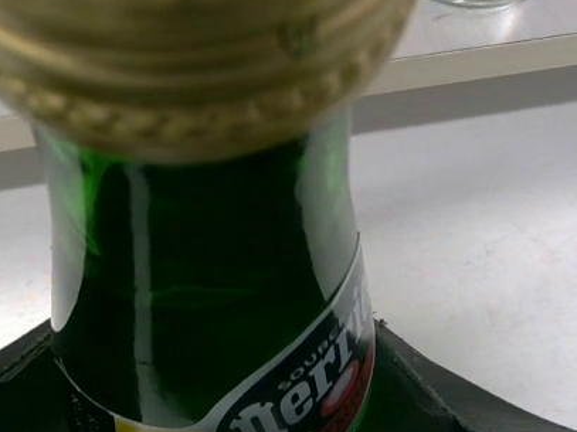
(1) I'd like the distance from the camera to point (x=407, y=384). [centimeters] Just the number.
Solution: 9.6
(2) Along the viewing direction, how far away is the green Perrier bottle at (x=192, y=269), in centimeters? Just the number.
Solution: 7.2
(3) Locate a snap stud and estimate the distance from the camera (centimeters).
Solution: Not in view
